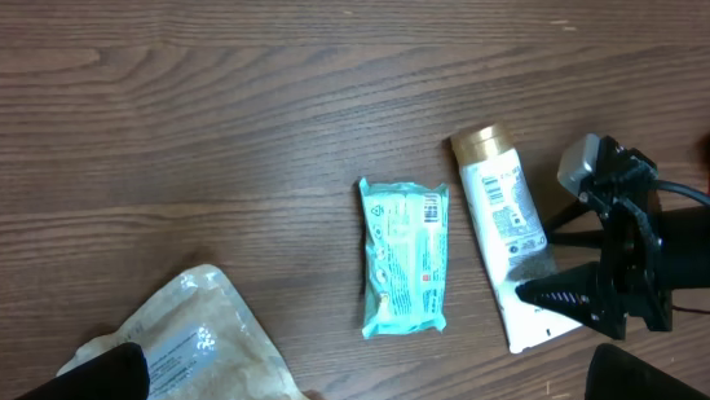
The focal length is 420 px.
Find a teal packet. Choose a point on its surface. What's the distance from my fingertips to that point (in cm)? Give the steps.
Where the fingertips would meet: pixel (356, 367), depth ≈ 9.5 cm
Teal packet: pixel (405, 209), depth ≈ 34.8 cm
Ahead = object depth - fingertip depth = 34.8 - 9.5 = 25.3 cm
Right of the fingertips ≈ 3.8 cm
Down from the fingertips ≈ -4.2 cm
Straight-line distance = √(ahead² + right² + down²) = √(25.3² + 3.8² + (-4.2)²) = 25.9 cm
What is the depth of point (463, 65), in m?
0.382
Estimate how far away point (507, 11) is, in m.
0.390
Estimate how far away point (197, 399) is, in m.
0.311
